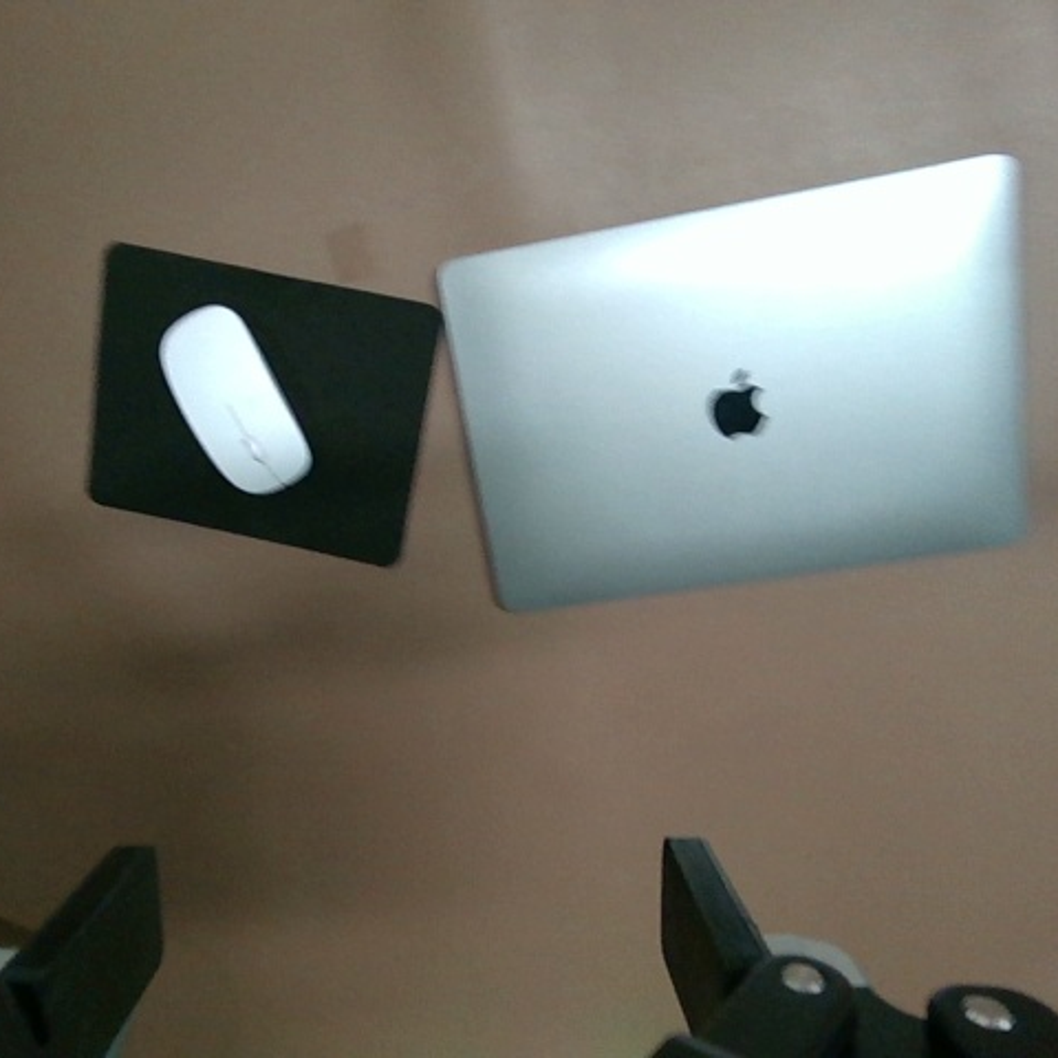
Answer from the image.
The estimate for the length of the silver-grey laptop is 30.5 centimeters.
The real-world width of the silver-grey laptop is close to 21.0 centimeters.
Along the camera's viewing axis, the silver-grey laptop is 47.3 centimeters out.
